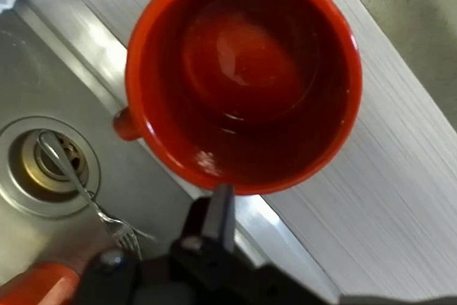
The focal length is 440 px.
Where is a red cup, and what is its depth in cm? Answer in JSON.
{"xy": [243, 76], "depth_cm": 24.6}
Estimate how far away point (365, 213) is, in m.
0.267
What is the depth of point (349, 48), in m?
0.161
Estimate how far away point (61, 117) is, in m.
0.447
